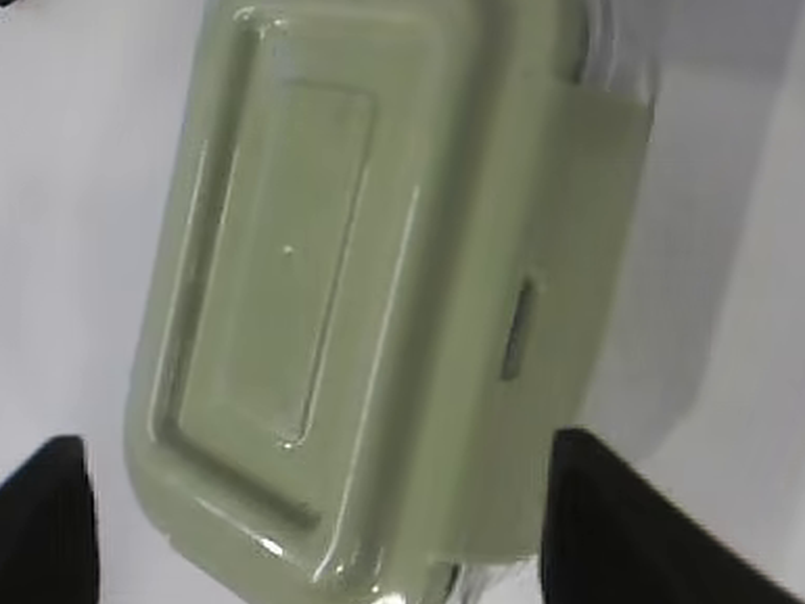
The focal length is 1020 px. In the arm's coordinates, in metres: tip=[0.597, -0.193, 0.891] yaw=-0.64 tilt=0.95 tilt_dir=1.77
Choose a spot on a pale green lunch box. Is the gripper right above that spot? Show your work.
Pale green lunch box: at (410, 157)
Where the gripper would land: (711, 474)
Offset right in the image ≈ -0.025 m
Offset up in the image ≈ 0.057 m
Image right, in the arm's axes = (cos(yaw), sin(yaw)) = (cos(-0.64), sin(-0.64)) = (0.802, -0.597)
Image up, in the arm's axes = (-sin(yaw), cos(yaw)) = (0.597, 0.802)
Move = offset right × image right + offset up × image up = -0.025 × (0.802, -0.597) + 0.057 × (0.597, 0.802) = (0.014, 0.061) m
New position = tip + move = (0.597, -0.193) + (0.014, 0.061) = (0.611, -0.132) m
Distance to move = √(0.014² + 0.061²) = 0.063 m
Lined up (within 0.02 m)? 0.063 ≥ 0.02, so no
